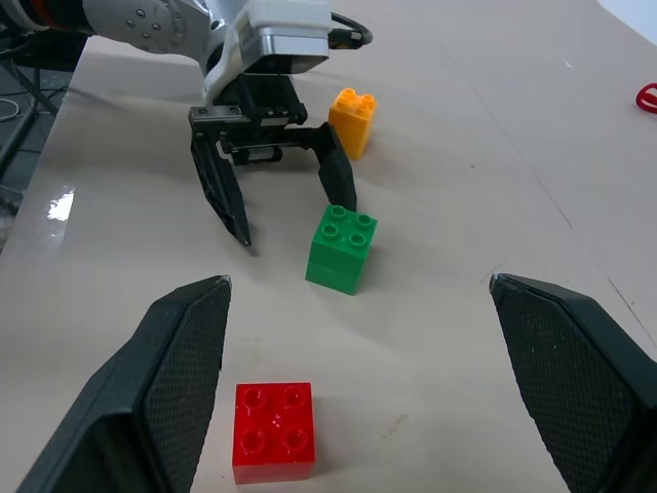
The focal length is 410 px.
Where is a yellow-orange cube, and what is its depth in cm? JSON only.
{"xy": [353, 119], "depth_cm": 28.6}
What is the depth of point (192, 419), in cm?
7.4
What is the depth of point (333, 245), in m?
0.208
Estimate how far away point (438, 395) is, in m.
0.197
